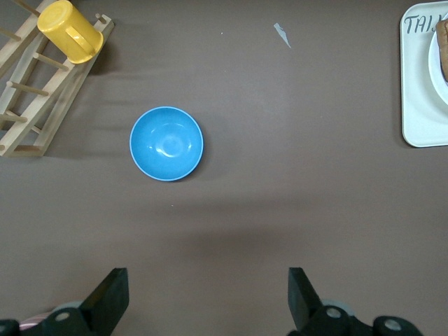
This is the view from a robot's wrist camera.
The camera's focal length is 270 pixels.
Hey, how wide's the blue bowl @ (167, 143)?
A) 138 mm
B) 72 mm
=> A
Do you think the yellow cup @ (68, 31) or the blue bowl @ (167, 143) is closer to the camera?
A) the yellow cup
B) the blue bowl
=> A
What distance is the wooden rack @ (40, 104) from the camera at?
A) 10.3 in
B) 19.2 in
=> B
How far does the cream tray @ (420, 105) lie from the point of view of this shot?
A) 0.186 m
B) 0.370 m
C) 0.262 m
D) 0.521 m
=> D
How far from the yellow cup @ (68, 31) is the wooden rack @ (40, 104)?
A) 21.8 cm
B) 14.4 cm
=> B
